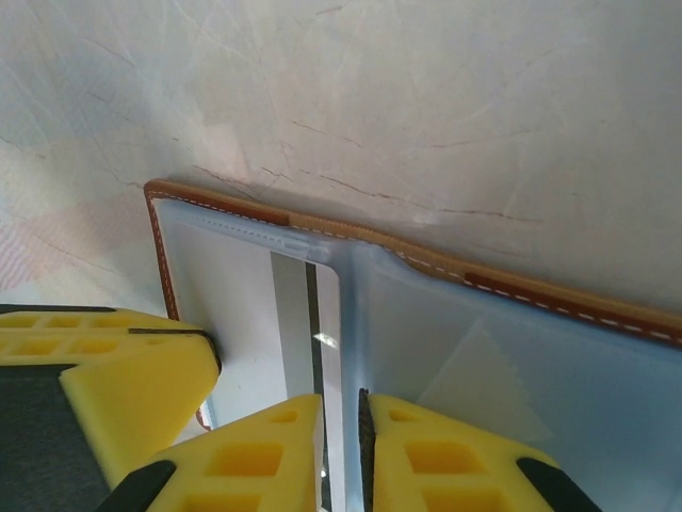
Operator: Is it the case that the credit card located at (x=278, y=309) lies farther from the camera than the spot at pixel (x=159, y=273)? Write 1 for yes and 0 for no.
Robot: 0
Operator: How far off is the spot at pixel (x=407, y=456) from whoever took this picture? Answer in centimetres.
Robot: 6
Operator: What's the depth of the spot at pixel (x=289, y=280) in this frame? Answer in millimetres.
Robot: 99
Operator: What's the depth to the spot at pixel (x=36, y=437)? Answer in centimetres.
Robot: 9
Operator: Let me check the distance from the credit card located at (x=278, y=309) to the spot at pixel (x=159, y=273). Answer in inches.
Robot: 3
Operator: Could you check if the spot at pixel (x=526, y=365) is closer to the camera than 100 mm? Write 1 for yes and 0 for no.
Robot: 1
